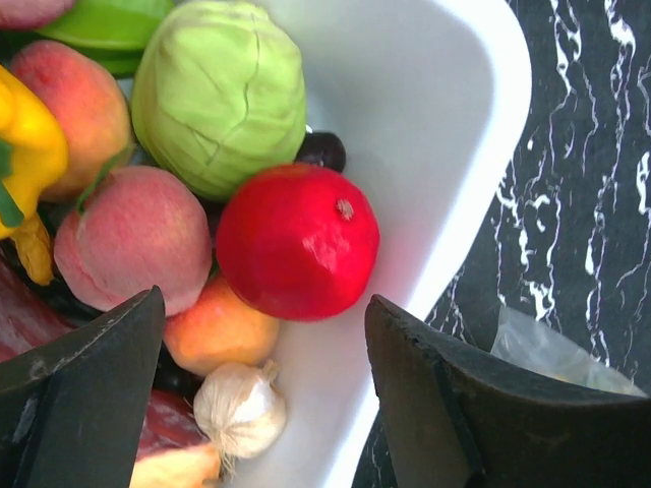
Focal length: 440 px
Q1. What distance separates the tub located at column 446, row 92 from the camera? Use a full sentence.
A1. The scene depth at the tub located at column 446, row 92 is 18.9 cm.

Q2. Left or right: which way must the jaws travel to line up with the tub located at column 446, row 92? Use a full sentence.
A2. Aligning the TCP with the tub located at column 446, row 92 requires a shift to the right.

